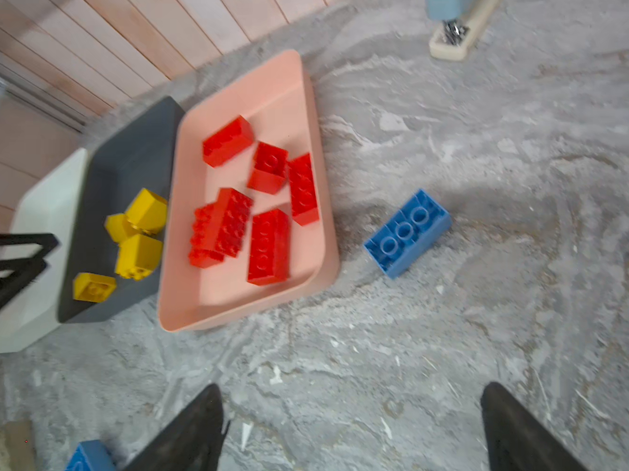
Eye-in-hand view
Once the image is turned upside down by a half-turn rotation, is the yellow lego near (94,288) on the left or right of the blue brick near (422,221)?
right
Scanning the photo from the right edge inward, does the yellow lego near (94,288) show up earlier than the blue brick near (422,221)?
no
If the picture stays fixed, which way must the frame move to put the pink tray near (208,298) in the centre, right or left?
left
